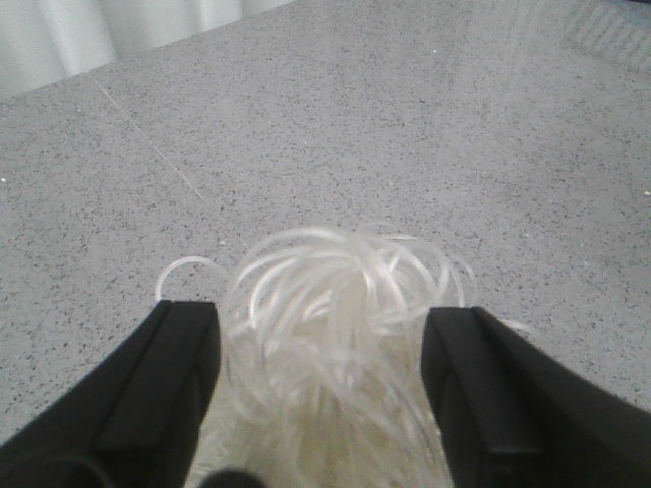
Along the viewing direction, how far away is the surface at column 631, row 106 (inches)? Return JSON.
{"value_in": 16.6}

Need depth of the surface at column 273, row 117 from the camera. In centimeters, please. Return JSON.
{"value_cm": 39.9}

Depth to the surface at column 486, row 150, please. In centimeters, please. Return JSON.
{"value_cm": 37.6}

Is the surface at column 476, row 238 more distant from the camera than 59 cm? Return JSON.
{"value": false}

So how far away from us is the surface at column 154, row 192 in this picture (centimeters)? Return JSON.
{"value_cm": 33.8}

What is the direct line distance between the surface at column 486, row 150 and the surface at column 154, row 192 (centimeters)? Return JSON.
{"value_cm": 24.2}

